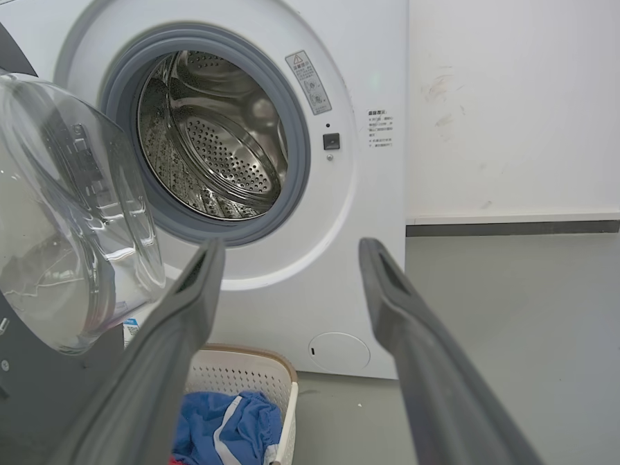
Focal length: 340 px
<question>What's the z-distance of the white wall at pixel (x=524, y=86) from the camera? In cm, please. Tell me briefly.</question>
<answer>Looking through the camera, the white wall at pixel (x=524, y=86) is about 90.4 cm away.</answer>
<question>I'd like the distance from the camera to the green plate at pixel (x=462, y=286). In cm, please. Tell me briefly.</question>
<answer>I don't see a green plate.</answer>
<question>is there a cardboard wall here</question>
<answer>no</answer>
